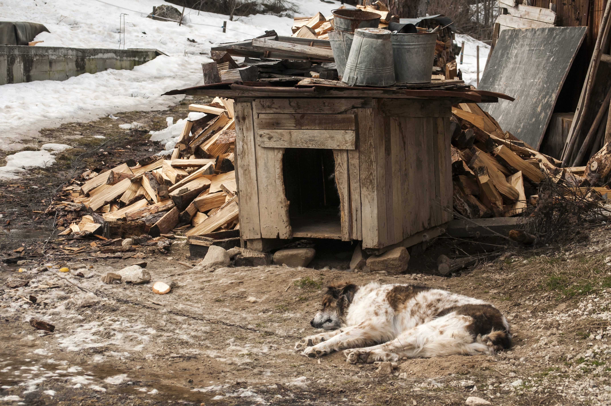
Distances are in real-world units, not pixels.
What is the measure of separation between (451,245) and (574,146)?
3631 mm

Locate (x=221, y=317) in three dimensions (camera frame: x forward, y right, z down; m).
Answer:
(4.33, -0.75, 1.02)

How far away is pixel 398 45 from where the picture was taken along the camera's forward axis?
4.81 meters

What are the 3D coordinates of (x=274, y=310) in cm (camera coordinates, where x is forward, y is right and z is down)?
(447, -28, 99)

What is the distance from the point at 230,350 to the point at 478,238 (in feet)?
13.5

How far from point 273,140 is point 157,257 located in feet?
7.25

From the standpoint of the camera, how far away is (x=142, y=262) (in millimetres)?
5750

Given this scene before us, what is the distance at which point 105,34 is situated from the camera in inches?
723

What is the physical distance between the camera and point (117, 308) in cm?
437

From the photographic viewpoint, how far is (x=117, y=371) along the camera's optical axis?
3156mm

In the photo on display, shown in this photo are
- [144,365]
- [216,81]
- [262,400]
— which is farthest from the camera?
[216,81]

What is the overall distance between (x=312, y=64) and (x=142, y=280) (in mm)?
3382

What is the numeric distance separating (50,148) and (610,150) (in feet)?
33.3

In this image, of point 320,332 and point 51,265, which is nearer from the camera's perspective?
point 320,332

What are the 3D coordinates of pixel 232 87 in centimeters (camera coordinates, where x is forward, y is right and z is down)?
(504, -76, -120)

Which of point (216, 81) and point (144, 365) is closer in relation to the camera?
point (144, 365)

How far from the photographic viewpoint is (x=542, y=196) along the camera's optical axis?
532 centimetres

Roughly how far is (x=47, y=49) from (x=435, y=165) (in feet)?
39.7

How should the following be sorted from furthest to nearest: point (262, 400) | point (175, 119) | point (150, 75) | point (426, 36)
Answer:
point (150, 75) > point (175, 119) > point (426, 36) > point (262, 400)

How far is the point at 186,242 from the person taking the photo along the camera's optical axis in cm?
666

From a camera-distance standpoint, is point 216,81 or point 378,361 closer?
point 378,361

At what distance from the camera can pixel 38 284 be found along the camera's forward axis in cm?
479

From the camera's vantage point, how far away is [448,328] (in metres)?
3.37
